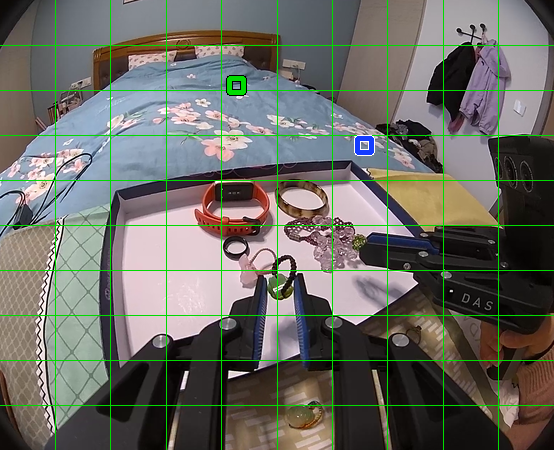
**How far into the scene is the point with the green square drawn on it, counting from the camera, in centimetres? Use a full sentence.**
The camera sees the point with the green square drawn on it at a depth of 121 cm.

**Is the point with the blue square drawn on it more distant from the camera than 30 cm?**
yes

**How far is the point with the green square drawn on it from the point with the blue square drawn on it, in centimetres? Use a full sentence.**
The estimated distance from the point with the blue square drawn on it to the point with the green square drawn on it is 101 cm.

